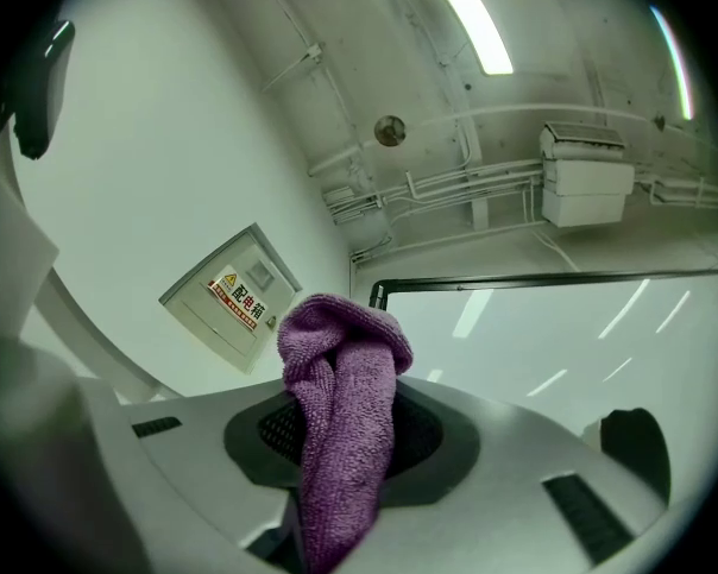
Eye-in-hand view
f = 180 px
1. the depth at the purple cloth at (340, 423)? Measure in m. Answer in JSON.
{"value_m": 0.06}
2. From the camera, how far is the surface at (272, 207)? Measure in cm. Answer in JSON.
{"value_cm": 92}
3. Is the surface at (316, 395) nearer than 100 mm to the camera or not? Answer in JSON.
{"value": true}
